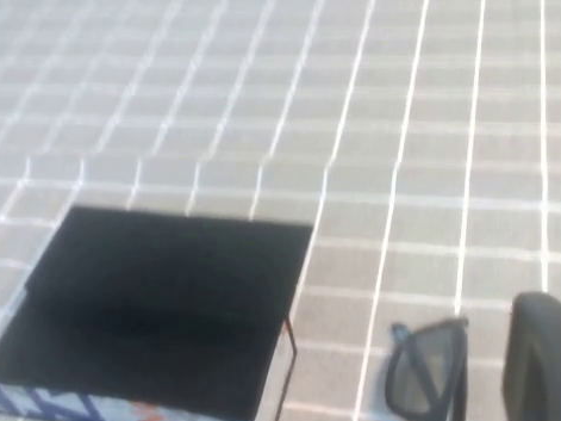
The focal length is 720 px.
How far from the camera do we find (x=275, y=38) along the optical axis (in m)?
0.657

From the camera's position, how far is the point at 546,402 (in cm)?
7.4

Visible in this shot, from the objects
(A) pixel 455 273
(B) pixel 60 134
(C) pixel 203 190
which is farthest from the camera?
(B) pixel 60 134

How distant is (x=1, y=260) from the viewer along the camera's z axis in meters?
0.528

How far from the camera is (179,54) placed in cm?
67.0

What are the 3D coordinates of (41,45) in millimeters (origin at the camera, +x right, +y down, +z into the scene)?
(-236, -162, 722)

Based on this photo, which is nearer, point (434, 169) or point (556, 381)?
point (556, 381)

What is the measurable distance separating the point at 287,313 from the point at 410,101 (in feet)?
0.772

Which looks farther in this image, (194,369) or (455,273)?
(455,273)

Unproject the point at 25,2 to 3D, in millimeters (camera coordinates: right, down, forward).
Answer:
(-273, -222, 786)

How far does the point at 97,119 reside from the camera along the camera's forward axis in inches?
24.53

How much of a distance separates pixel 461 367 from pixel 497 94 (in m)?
0.246

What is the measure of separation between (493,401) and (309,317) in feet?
0.388

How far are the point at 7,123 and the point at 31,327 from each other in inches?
10.90

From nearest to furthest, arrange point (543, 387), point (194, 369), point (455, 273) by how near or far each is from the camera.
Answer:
1. point (543, 387)
2. point (194, 369)
3. point (455, 273)

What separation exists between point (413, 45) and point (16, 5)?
441 mm

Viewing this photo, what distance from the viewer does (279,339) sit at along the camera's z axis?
398mm

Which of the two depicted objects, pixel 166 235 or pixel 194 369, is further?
pixel 166 235

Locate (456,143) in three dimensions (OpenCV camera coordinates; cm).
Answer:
(12.8, -4.9, 52.5)

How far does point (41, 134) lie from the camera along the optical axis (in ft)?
2.045

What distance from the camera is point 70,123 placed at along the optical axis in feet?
2.054

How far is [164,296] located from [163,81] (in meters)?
0.277

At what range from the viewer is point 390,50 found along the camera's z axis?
61.4 centimetres
